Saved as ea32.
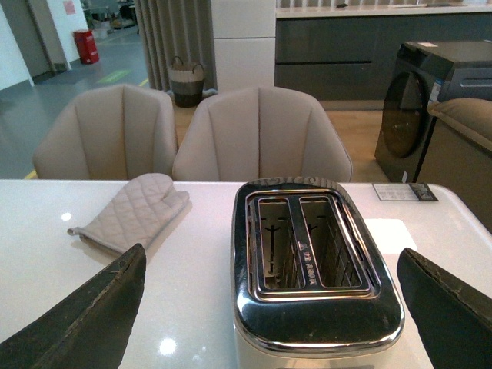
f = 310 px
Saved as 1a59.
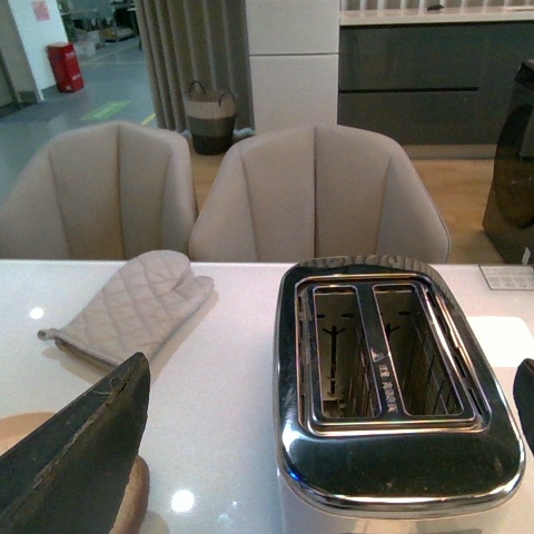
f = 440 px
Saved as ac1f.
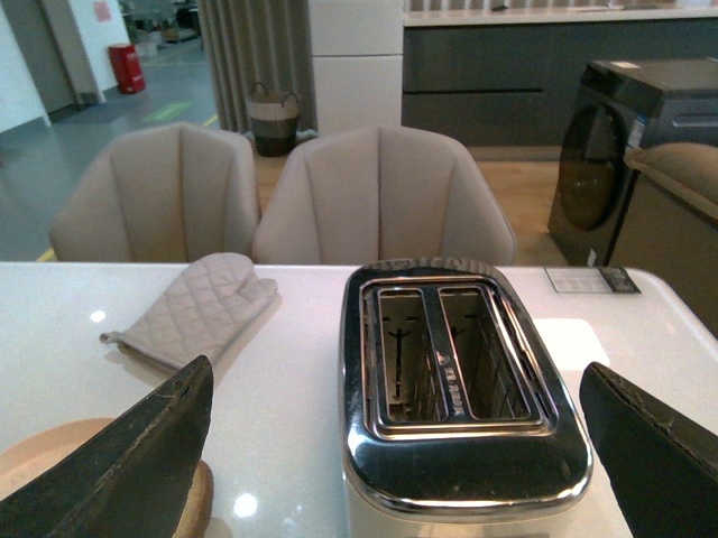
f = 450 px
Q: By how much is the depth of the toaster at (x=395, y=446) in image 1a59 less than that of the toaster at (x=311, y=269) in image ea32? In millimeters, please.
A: 39
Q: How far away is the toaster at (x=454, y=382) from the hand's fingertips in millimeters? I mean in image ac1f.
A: 216
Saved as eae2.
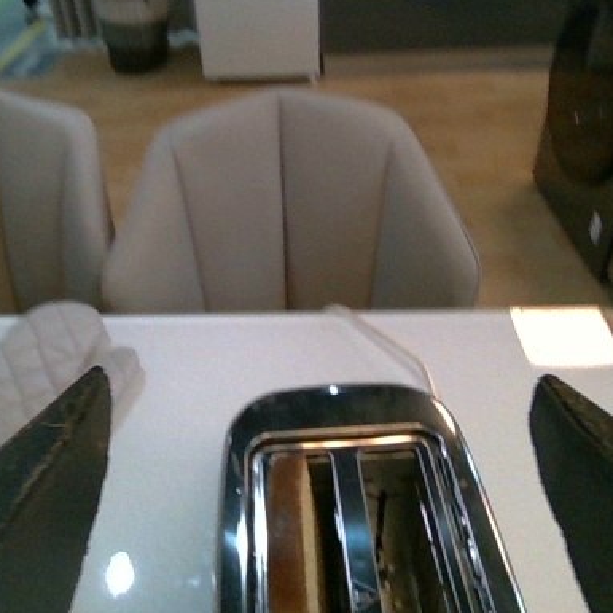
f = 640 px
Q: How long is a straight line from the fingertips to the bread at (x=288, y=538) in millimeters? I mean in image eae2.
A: 277
